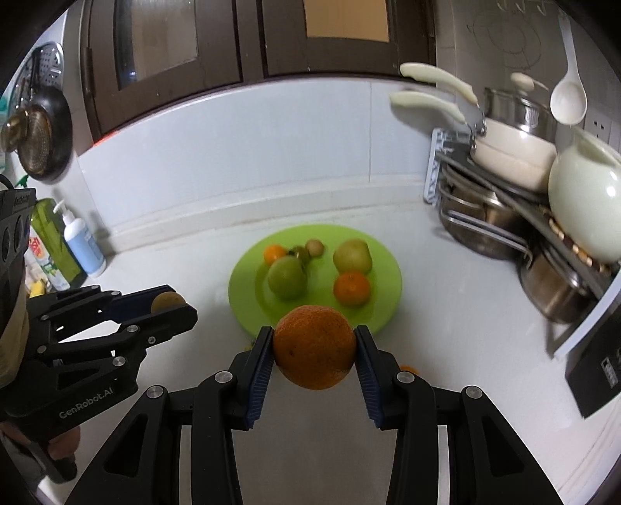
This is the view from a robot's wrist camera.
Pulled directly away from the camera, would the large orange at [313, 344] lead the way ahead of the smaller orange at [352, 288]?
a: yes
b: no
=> b
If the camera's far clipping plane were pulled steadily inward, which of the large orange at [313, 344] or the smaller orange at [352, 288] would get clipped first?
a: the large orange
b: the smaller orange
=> b
